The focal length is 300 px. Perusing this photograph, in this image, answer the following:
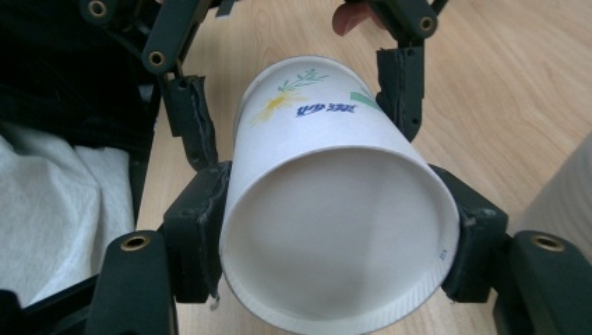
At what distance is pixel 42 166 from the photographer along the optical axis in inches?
10.37

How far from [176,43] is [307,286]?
0.092 meters

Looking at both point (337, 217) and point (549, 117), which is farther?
point (549, 117)

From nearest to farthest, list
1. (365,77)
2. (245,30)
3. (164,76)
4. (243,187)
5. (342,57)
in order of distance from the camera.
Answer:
(243,187) → (164,76) → (365,77) → (342,57) → (245,30)

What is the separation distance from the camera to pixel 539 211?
13.8 centimetres

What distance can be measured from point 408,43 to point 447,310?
13.8cm

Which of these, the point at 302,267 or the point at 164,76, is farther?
the point at 164,76

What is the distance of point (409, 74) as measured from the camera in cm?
11.9

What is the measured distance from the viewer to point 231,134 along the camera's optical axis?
278mm

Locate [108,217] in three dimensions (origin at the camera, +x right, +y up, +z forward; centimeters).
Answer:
(-15.7, -4.2, 25.3)

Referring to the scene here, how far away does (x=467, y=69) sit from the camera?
26.5 cm

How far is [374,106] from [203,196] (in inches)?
2.04

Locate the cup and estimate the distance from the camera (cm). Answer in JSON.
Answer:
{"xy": [328, 131], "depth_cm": 6.6}

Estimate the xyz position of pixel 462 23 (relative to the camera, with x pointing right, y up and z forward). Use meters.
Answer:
(0.169, 0.145, 0.303)

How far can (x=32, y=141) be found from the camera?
0.943 ft

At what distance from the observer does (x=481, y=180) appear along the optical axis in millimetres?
201

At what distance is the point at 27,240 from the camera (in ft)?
0.725
